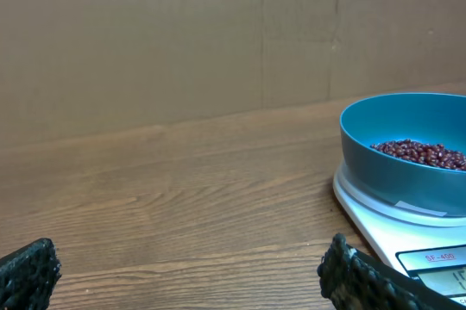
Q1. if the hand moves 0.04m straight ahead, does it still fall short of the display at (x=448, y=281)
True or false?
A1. true

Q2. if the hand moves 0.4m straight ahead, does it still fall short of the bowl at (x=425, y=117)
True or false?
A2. false

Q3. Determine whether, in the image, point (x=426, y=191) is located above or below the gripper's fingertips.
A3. above

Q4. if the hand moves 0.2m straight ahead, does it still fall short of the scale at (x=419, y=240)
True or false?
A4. false

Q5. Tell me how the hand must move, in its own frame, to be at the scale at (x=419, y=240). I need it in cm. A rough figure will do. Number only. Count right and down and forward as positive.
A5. (21, 11, 12)

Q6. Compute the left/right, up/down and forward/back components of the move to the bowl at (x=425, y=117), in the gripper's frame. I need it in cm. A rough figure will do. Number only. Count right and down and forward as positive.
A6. (28, 3, 25)

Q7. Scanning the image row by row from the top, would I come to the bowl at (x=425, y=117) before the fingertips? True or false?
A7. true

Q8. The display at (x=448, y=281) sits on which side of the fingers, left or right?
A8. right

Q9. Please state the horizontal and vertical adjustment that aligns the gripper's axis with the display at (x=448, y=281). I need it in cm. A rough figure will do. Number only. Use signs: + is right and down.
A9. (20, 12)

